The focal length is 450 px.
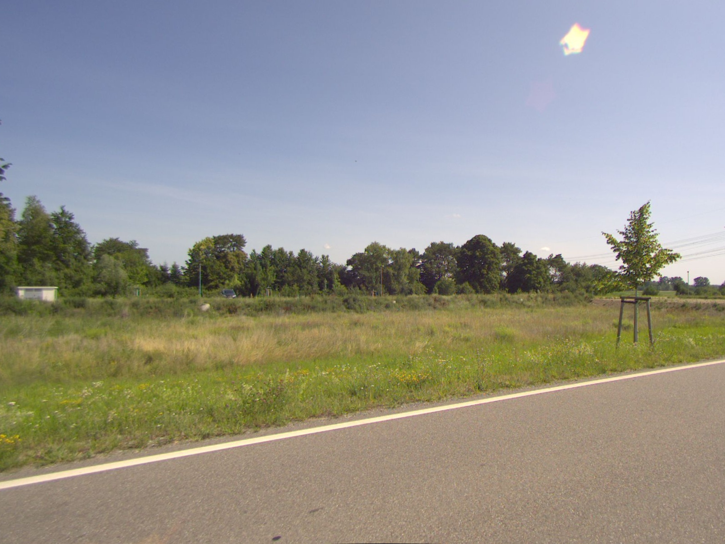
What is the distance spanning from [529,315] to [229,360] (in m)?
32.1

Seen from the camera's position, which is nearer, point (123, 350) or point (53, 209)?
point (123, 350)

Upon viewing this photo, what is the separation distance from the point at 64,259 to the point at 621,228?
73.9 m

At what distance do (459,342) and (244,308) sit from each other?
29652 millimetres

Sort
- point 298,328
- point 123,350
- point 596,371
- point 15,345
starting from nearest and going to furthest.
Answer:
point 596,371
point 123,350
point 15,345
point 298,328

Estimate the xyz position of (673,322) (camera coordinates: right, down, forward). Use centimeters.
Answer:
(2811, 435, 3871)

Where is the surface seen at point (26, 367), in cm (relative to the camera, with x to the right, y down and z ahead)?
(-1221, 336, 1702)

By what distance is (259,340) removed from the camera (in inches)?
1038

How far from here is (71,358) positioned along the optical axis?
18585mm

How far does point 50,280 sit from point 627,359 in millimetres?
73001

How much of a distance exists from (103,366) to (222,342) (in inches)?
286

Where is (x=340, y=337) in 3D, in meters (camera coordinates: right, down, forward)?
(-1.19, 3.59, 25.53)

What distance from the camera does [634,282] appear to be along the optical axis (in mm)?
12082

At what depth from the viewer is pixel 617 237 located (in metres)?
12.3

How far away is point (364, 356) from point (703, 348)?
15354mm

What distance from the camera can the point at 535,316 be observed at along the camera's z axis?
43.4 metres

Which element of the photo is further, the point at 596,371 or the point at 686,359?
the point at 686,359

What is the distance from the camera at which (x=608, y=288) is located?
12.9 metres

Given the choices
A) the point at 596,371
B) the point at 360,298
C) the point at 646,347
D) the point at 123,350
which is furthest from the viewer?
the point at 360,298

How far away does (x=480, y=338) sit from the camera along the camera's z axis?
90.6 ft

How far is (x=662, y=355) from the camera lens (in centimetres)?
832

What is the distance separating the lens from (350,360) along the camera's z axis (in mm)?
20844

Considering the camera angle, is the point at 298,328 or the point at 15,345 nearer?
the point at 15,345
